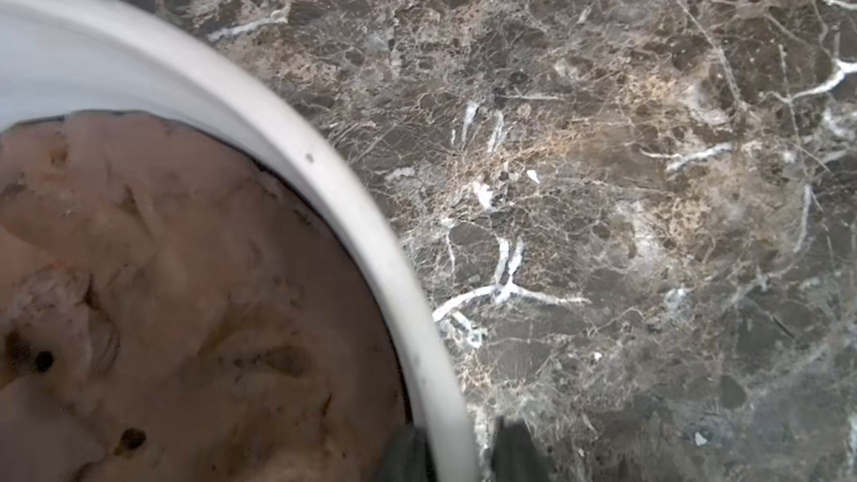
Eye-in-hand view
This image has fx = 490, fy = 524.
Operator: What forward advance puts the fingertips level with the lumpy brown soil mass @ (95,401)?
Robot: Roughly 0.02 m ahead of the tips.
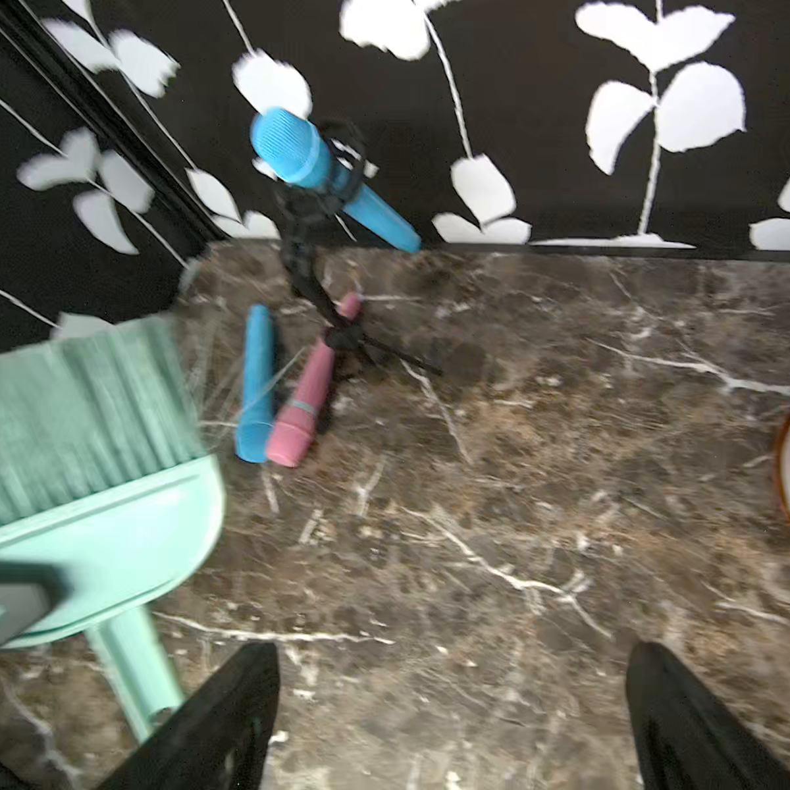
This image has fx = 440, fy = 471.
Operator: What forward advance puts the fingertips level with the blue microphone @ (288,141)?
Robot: Roughly 0.34 m ahead of the tips.
